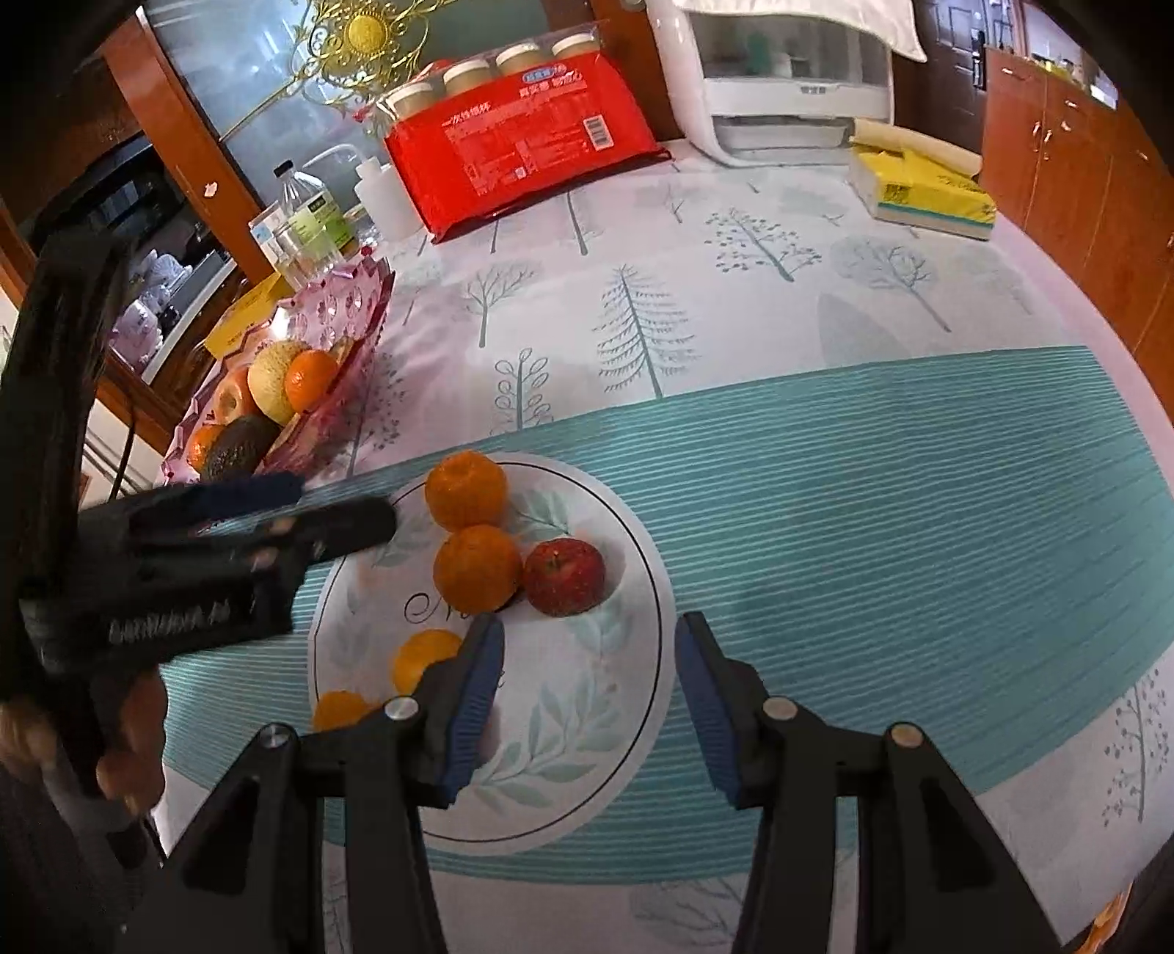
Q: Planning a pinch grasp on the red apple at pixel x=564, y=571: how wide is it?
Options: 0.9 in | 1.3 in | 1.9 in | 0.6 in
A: 1.3 in
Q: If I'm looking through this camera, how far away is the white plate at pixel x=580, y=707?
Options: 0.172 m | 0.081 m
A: 0.172 m
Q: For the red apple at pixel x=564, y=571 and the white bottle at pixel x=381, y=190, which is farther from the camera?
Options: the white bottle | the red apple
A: the white bottle
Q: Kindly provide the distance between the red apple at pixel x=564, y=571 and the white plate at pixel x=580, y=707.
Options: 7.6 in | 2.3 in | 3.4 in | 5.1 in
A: 2.3 in
